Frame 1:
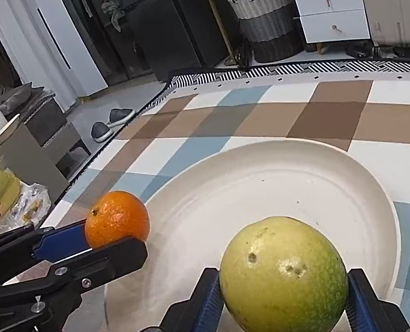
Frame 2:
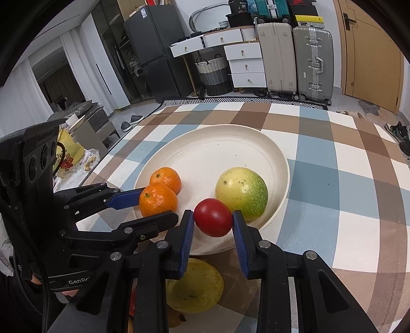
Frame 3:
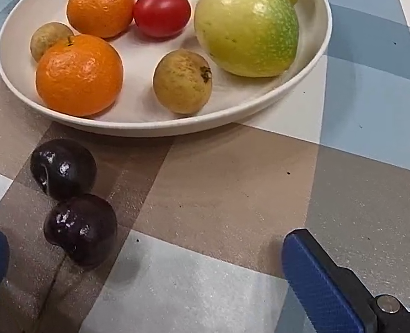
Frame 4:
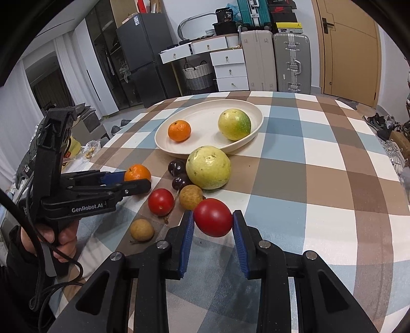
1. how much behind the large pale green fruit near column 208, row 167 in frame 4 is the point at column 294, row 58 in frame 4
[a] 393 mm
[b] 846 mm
[b]
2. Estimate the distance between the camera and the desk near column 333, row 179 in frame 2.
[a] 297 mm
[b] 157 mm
[b]
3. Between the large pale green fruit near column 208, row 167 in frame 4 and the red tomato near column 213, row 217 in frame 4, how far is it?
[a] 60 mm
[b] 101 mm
[a]
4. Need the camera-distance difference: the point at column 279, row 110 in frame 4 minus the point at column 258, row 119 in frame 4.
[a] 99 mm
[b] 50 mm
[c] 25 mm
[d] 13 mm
[b]
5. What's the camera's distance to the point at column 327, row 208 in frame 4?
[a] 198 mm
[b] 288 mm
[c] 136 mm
[c]
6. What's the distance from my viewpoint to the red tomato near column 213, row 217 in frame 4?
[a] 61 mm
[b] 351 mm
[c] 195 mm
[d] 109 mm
[d]
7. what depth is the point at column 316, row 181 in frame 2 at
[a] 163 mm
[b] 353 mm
[a]
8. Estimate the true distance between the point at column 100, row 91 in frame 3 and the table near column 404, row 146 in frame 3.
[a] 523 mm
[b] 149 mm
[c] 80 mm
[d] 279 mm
[b]
